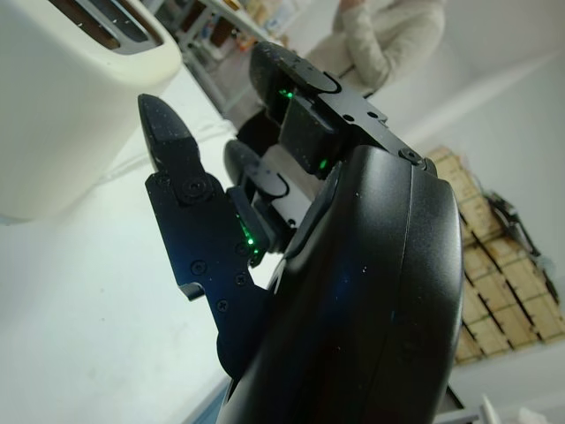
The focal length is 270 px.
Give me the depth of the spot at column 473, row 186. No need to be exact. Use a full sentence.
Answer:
The spot at column 473, row 186 has a depth from the camera of 294 cm.
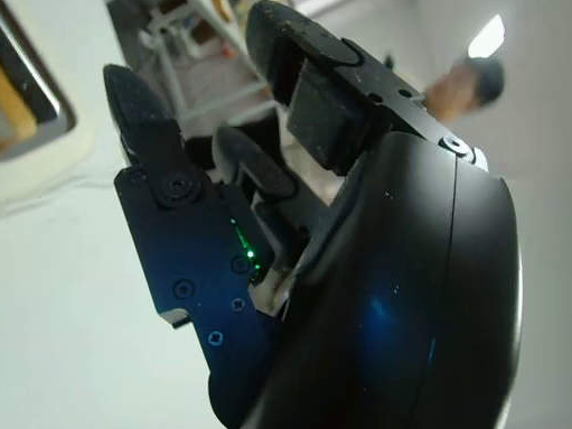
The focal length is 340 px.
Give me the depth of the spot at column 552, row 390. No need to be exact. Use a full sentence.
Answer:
The spot at column 552, row 390 has a depth from the camera of 292 cm.
